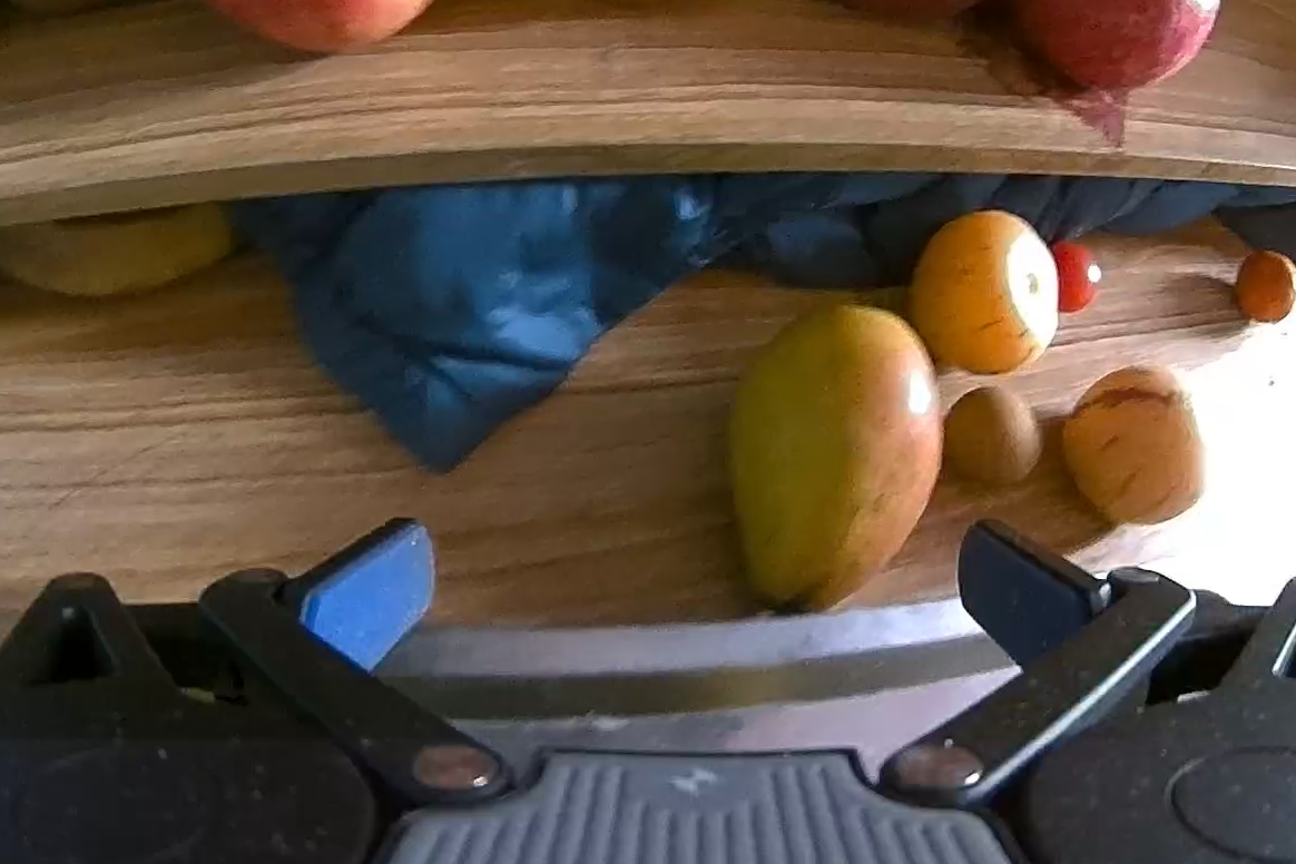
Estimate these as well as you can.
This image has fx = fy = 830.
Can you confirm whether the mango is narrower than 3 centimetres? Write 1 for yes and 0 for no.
0

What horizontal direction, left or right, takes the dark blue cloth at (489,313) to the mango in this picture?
right

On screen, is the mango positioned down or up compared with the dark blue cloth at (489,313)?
down

